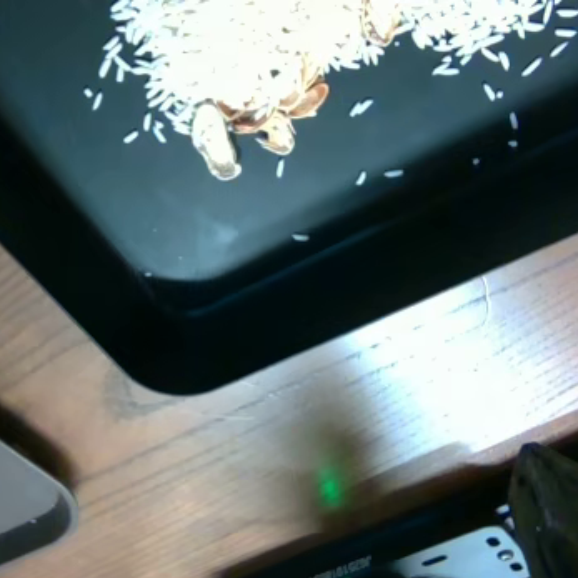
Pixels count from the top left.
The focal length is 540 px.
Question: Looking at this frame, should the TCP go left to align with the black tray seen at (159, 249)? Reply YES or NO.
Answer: YES

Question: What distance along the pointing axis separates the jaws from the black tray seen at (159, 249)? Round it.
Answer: 14 cm

